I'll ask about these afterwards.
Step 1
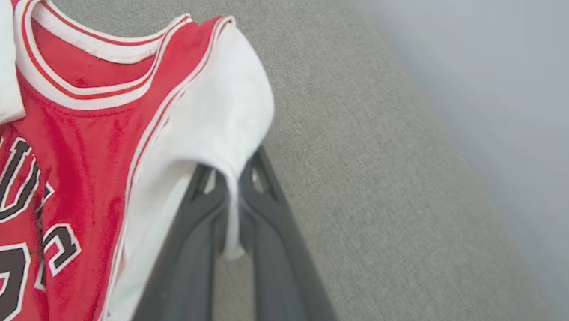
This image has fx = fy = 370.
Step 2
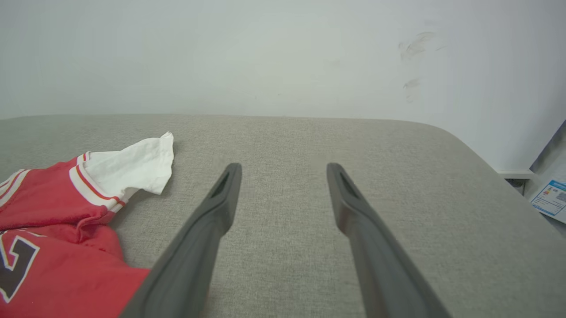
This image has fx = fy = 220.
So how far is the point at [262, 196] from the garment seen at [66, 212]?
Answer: The Euclidean distance from the point at [262, 196] to the garment seen at [66, 212] measures 0.19 m.
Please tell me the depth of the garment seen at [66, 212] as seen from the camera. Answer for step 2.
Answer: The picture puts the garment seen at [66, 212] at a depth of 0.20 m.
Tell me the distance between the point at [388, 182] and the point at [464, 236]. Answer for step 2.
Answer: Going straight from the point at [388, 182] to the point at [464, 236] covers 0.09 m.
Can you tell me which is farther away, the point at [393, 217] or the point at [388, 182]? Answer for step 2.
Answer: Of the point at [393, 217] and the point at [388, 182], the one with the larger depth is the point at [388, 182].
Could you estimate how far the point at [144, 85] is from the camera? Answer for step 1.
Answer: The estimated depth of the point at [144, 85] from the camera is 0.25 m.
